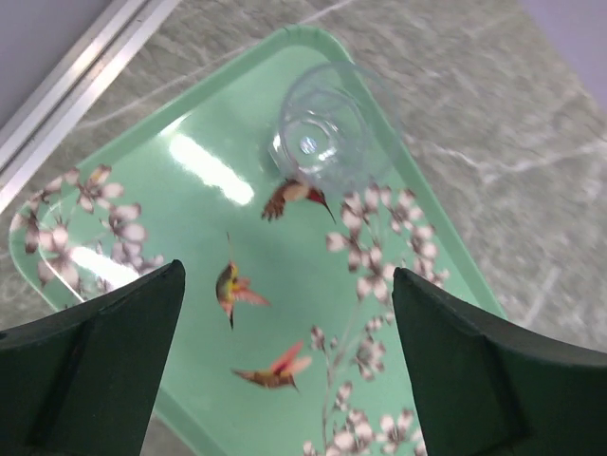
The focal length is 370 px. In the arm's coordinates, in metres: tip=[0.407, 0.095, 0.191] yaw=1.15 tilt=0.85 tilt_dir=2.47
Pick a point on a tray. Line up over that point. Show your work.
Tray: at (247, 104)
Where the gripper would land: (240, 237)
Error right in the image ≈ 0.005 m
Error up in the image ≈ 0.112 m
Image right, in the arm's axes = (cos(yaw), sin(yaw)) = (cos(1.15), sin(1.15)) = (0.408, 0.913)
Image up, in the arm's axes = (-sin(yaw), cos(yaw)) = (-0.913, 0.408)
Move = error right · image right + error up · image up = 0.005 · (0.408, 0.913) + 0.112 · (-0.913, 0.408) = (-0.100, 0.050) m
New position = tip + move = (0.407, 0.095) + (-0.100, 0.050) = (0.307, 0.145) m
Distance to move = √((-0.100)² + 0.050²) = 0.112 m
Lined up before the move (within 0.02 m)? 0.112 ≥ 0.02, so no
